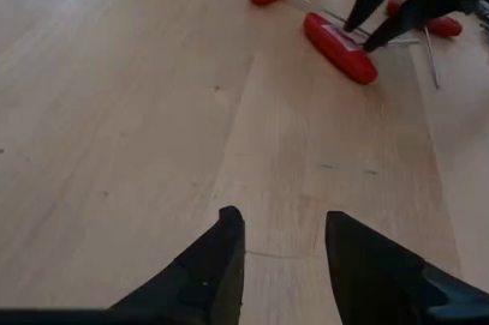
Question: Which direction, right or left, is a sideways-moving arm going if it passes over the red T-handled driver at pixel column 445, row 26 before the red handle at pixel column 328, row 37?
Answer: left

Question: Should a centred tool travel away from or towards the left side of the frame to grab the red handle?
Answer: away from

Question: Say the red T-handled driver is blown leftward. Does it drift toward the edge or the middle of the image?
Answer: the middle

